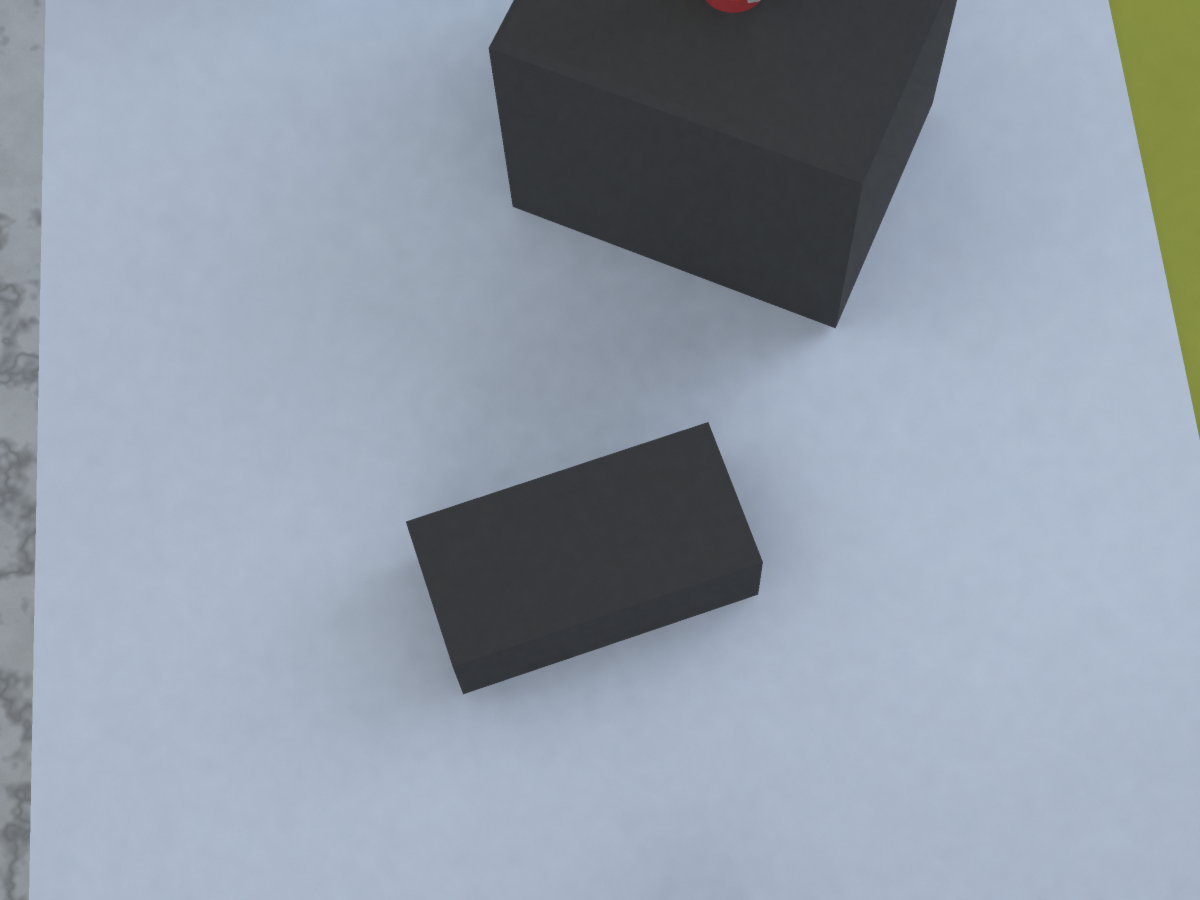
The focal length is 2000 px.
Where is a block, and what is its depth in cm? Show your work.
Location: (586, 557)
Edge pixels: (434, 608), (740, 505)
Size in the image = √((740 − 434)² + (608 − 505)²) = 323 px
Real size ≈ 7.7 cm
Distance from the camera = focal length × real size / size in the image = 2000 × 7.7 / 323 = 47.7 cm
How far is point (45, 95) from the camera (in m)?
0.561
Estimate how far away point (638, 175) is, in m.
0.494
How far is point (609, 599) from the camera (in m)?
0.475
